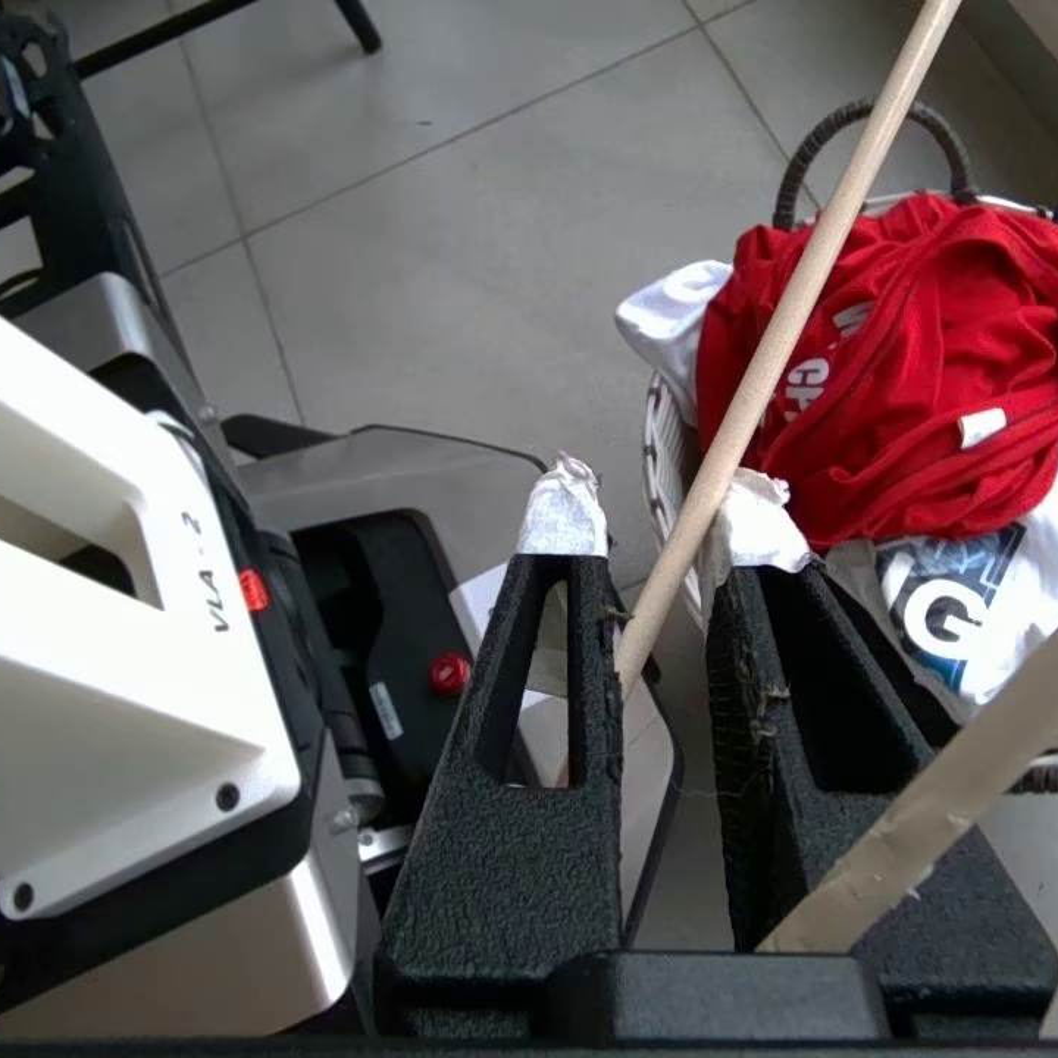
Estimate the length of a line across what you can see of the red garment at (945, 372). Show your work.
Physical size ≈ 20.2 cm
Opposite edges: (863, 538), (1024, 216)
Size in pixels = √((1024 − 863)² + (538 − 216)²) = 360 px
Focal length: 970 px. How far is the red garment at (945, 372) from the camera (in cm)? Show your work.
Distance from the camera = focal length × physical size ÷ size in pixels = 970 × 20.2 ÷ 360 = 54.4 cm
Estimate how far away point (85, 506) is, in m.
0.40
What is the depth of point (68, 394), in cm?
38.9
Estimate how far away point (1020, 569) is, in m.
0.54
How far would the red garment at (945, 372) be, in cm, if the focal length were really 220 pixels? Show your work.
Distance from the camera = focal length × physical size ÷ size in pixels = 220 × 20.2 ÷ 360 = 12.3 cm
